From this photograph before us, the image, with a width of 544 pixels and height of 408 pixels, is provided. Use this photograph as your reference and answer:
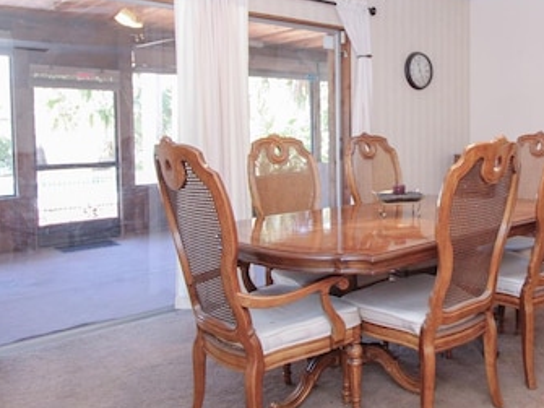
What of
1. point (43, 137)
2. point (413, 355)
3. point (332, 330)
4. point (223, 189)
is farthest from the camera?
point (43, 137)

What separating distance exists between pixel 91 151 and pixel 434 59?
3.24m

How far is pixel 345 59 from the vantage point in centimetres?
466

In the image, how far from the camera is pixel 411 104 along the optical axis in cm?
510

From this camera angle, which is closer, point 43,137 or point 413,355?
point 413,355

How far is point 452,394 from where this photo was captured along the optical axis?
8.08 ft

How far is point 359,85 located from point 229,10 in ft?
4.31

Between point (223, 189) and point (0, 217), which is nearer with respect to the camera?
point (223, 189)

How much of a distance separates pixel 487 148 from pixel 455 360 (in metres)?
1.35

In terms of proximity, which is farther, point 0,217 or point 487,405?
point 0,217

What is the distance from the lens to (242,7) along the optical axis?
3871 mm

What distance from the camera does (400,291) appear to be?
237cm

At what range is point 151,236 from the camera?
3.96 m

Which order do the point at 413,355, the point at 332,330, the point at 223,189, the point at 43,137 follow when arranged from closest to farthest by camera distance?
the point at 223,189 < the point at 332,330 < the point at 413,355 < the point at 43,137

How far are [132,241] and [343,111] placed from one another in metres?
1.96

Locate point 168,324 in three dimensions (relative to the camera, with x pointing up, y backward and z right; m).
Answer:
(-0.72, -3.67, -0.61)

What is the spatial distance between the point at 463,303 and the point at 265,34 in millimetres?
2801

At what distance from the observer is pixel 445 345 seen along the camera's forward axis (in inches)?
82.6

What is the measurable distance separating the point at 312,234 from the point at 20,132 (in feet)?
6.33

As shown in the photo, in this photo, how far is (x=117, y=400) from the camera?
8.72ft

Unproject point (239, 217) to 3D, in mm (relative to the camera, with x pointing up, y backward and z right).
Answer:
(-81, -3932, -203)

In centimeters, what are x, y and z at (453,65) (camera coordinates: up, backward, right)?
(137, -546, 180)

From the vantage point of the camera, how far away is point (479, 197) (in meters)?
1.98
